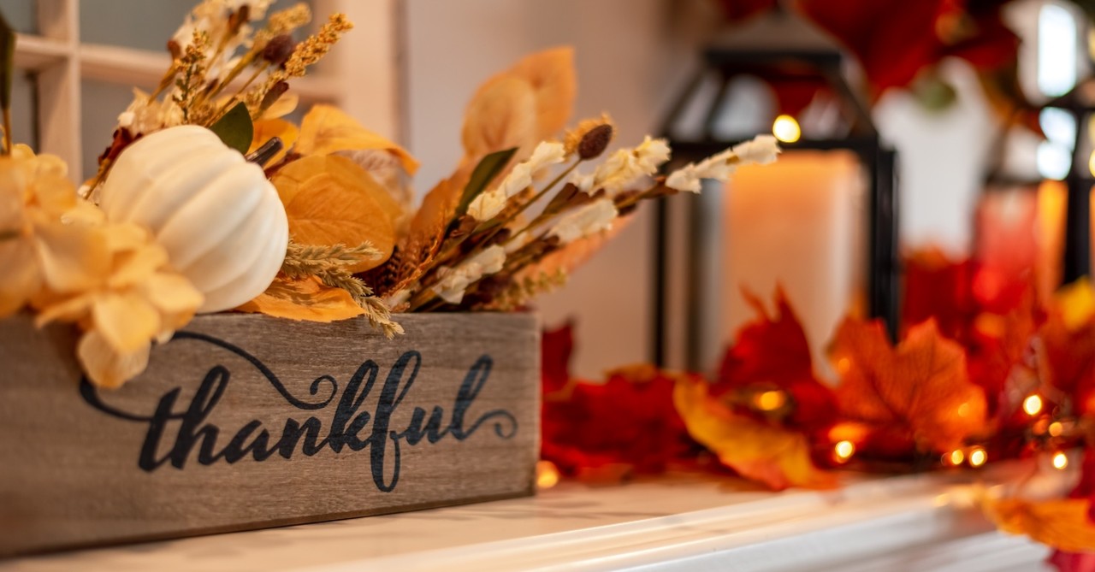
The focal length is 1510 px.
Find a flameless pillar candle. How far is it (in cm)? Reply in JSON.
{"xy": [796, 241], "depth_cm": 101.3}
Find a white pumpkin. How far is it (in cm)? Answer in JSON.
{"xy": [203, 210], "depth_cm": 59.5}
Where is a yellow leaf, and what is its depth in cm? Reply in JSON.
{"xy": [748, 441], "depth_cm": 79.1}
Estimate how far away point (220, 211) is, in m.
0.596
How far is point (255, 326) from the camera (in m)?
0.631
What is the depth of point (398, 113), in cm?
87.9
